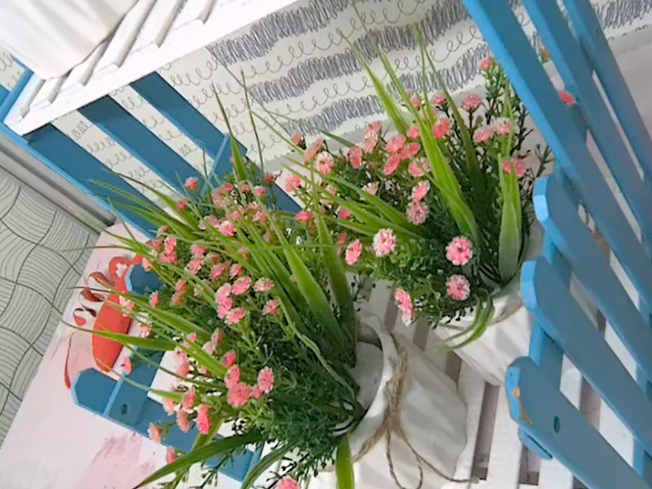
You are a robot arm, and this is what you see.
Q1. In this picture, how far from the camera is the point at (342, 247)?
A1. approx. 31.5 cm

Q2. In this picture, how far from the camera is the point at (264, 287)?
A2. approx. 32.6 cm

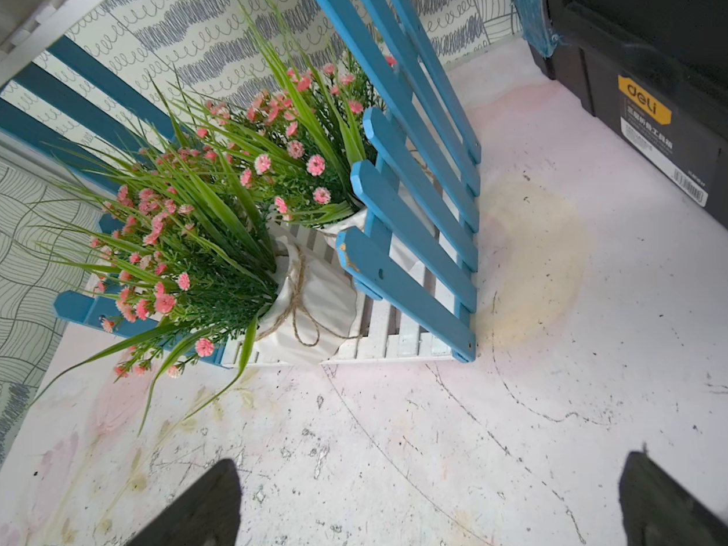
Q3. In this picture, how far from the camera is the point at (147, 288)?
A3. approx. 28.4 cm

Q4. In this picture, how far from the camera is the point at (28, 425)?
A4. approx. 68.4 cm

